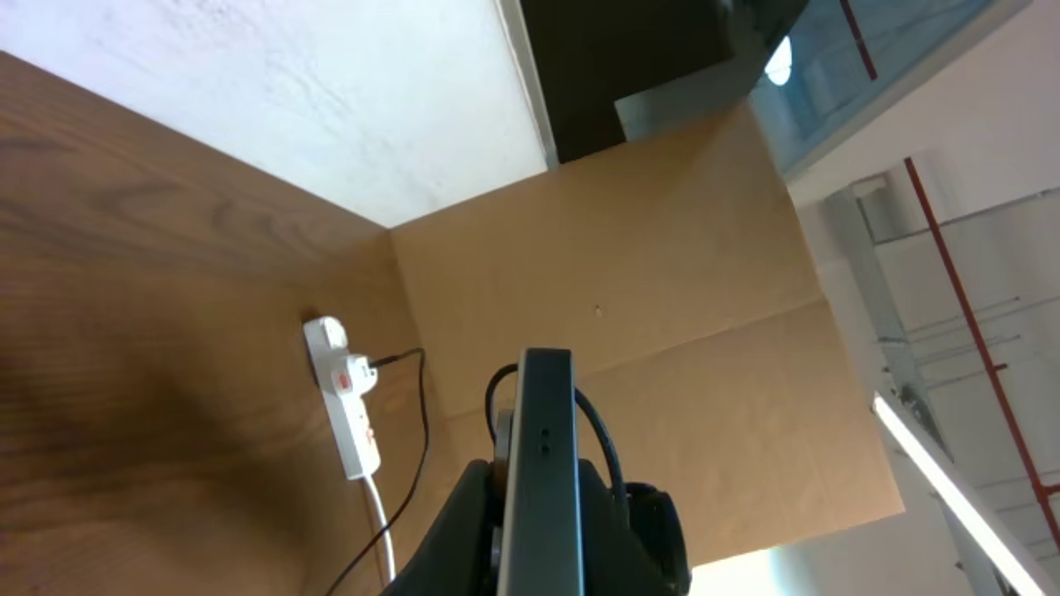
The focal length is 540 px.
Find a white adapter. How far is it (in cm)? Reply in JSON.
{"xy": [348, 374], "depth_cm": 65.6}
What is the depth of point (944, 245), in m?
2.61
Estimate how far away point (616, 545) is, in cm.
6.4
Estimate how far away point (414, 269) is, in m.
1.11
